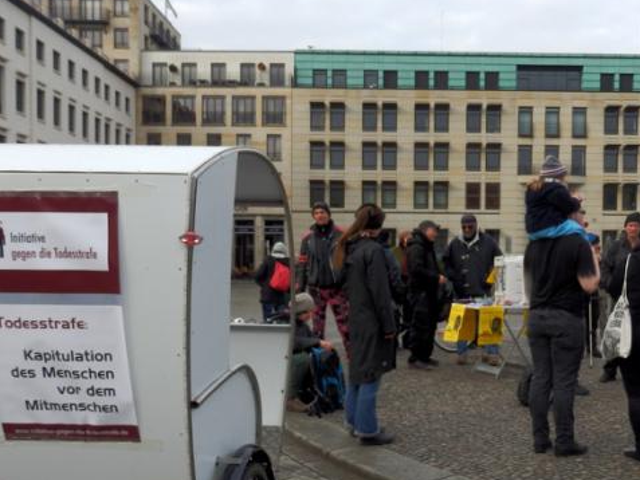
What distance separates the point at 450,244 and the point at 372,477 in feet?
22.0

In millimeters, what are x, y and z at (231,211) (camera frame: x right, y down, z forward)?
(-366, -118, 3549)

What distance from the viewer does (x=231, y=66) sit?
2956 inches

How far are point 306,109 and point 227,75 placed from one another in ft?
26.3

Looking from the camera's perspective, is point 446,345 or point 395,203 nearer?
point 446,345

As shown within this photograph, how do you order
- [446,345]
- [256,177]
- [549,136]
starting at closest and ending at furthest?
1. [256,177]
2. [446,345]
3. [549,136]

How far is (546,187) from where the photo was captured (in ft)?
19.3

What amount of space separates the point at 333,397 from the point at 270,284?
102 inches

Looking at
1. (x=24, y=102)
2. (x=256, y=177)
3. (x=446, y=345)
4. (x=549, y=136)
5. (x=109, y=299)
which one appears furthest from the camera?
(x=549, y=136)

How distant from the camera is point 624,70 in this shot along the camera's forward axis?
230 feet

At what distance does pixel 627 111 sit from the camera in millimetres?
69487

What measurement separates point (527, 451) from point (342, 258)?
2011mm

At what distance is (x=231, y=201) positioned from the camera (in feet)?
11.5

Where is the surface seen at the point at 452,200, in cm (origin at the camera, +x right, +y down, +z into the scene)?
(1130, -338, 7037)

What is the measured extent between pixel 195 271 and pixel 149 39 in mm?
82831

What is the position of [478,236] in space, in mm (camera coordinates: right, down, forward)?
(2180, -50, 11336)

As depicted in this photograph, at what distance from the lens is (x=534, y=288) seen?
232 inches

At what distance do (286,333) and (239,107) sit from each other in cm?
6991

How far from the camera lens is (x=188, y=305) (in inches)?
117

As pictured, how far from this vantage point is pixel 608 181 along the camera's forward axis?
6923 cm

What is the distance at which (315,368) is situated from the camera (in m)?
7.71

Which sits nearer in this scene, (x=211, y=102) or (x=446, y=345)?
(x=446, y=345)

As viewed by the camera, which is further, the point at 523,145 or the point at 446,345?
the point at 523,145
